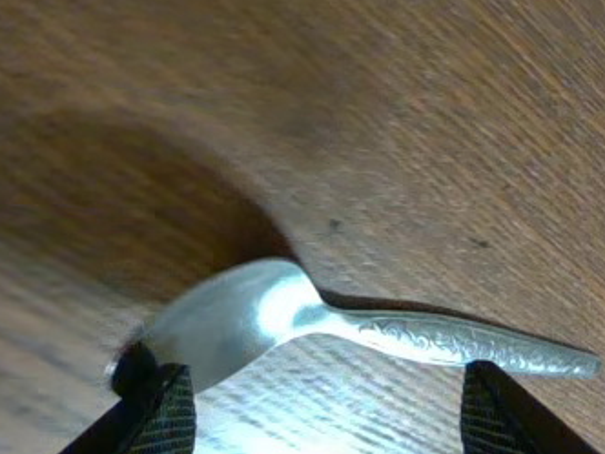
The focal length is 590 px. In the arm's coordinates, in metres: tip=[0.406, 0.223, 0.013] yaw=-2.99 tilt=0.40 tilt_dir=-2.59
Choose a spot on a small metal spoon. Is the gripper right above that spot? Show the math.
Small metal spoon: at (259, 307)
Going straight down, the gripper lands at: (284, 323)
Error right in the picture ≈ -0.005 m
Error up in the picture ≈ 0.005 m
Picture right, in the arm's axes = (cos(yaw), sin(yaw)) = (cos(-2.99), sin(-2.99)) = (-0.989, -0.151)
Picture up, in the arm's axes = (-sin(yaw), cos(yaw)) = (0.151, -0.989)
Move = error right × picture right + error up × picture up = -0.005 × (-0.989, -0.151) + 0.005 × (0.151, -0.989) = (0.006, -0.004) m
Goal = tip + move = (0.406, 0.223) + (0.006, -0.004) = (0.412, 0.219) m
Length of the move = √(0.006² + (-0.004)²) = 0.007 m
Lined up (within 0.02 m)? 0.007 < 0.02, so yes
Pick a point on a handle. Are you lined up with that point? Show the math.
Handle: at (429, 338)
Going straight down, the gripper lands at: (284, 323)
Error right in the picture ≈ 0.034 m
Error up in the picture ≈ -0.011 m
Picture right, in the arm's axes = (cos(yaw), sin(yaw)) = (cos(-2.99), sin(-2.99)) = (-0.989, -0.151)
Picture up, in the arm's axes = (-sin(yaw), cos(yaw)) = (0.151, -0.989)
Move = error right × picture right + error up × picture up = 0.034 × (-0.989, -0.151) + (-0.011) × (0.151, -0.989) = (-0.035, 0.006) m
Goal = tip + move = (0.406, 0.223) + (-0.035, 0.006) = (0.371, 0.229) m
Length of the move = √((-0.035)² + 0.006²) = 0.036 m
Lined up (within 0.02 m)? 0.036 ≥ 0.02, so no
